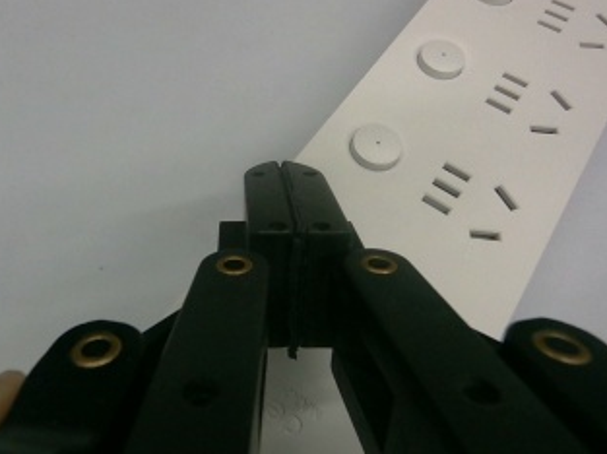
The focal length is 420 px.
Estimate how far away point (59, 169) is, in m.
0.167
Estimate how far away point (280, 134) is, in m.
0.173
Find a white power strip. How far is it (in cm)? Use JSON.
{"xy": [499, 134], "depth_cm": 13.2}
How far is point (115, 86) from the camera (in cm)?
18.6
